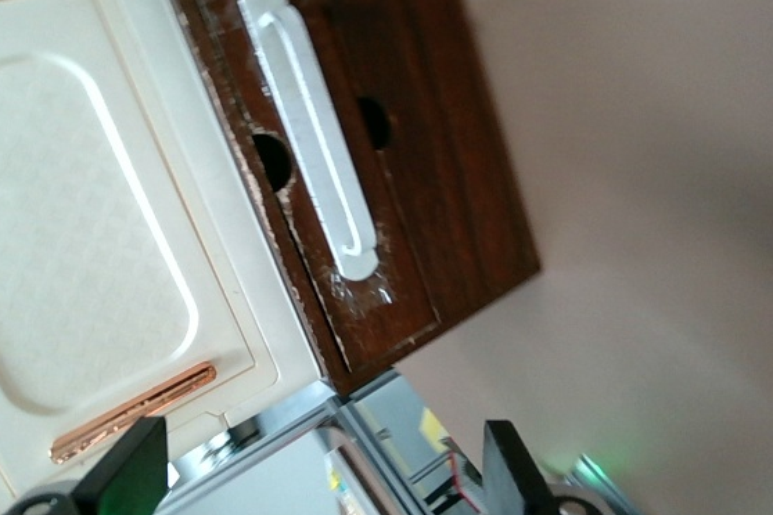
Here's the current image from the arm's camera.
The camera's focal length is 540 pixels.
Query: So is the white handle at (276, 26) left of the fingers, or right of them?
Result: left
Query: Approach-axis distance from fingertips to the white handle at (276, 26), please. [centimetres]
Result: roughly 20 cm
